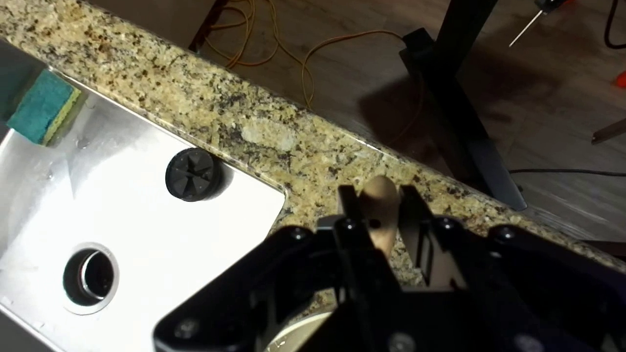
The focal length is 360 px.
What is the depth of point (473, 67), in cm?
124.1
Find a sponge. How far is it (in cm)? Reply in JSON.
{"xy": [49, 100], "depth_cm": 59.7}
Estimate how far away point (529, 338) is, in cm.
7.0
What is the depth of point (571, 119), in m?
1.179
